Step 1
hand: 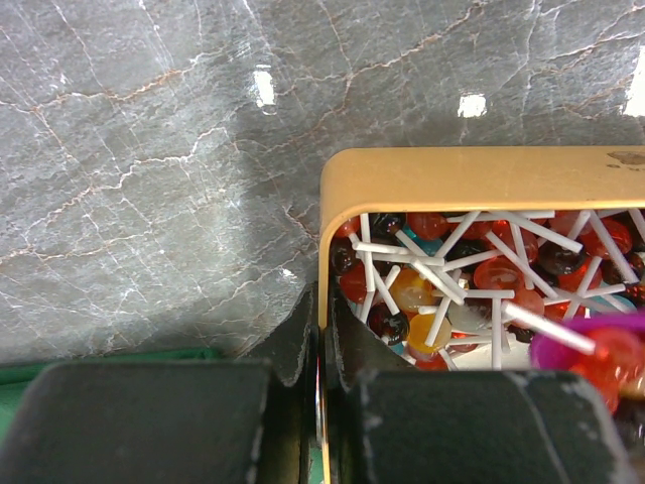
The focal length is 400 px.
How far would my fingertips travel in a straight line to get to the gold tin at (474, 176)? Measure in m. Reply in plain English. Straight-line range from the fingertips to the gold tin at (474, 176): 0.069 m.
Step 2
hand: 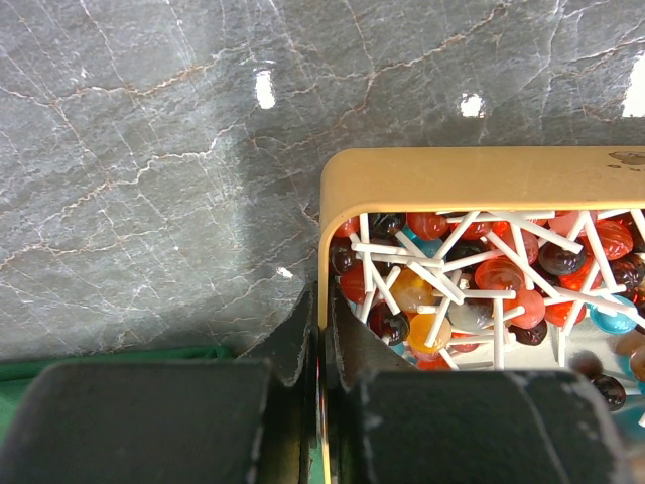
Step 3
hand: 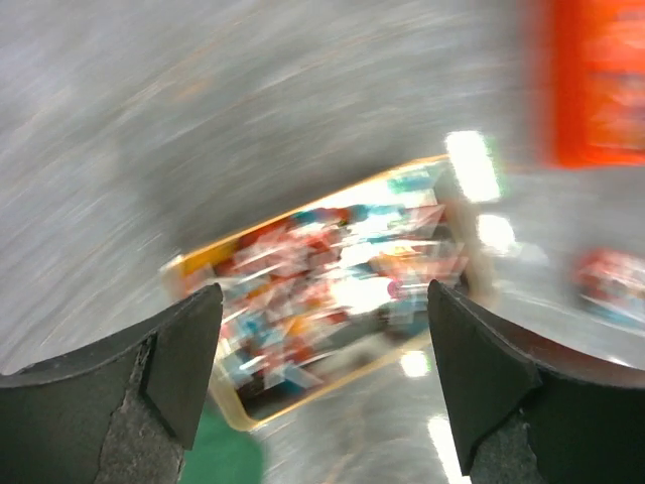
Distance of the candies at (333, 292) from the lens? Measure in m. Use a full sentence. The candies at (333, 292) appear at a camera distance of 0.296 m.
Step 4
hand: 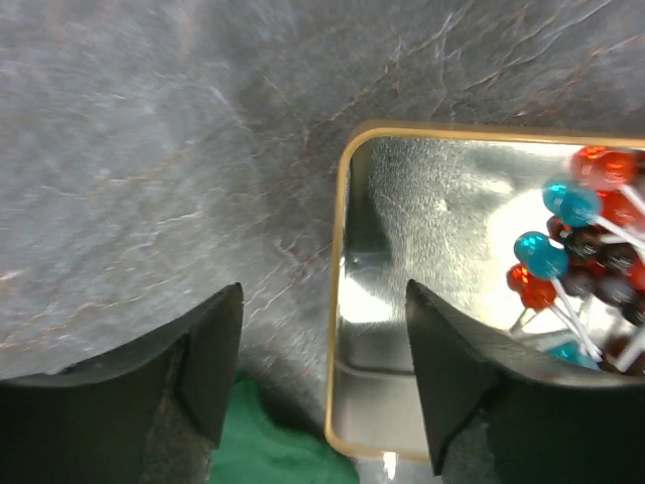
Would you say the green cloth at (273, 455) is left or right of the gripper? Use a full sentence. To center on the green cloth at (273, 455), the arm must translate left.
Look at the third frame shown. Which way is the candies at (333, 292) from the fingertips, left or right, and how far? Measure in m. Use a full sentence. Measured sideways from the fingers, the position of the candies at (333, 292) is 0.005 m to the right.
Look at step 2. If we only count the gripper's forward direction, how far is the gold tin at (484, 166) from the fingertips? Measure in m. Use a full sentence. For the fingertips to be even with the gold tin at (484, 166), the arm must advance 0.009 m.
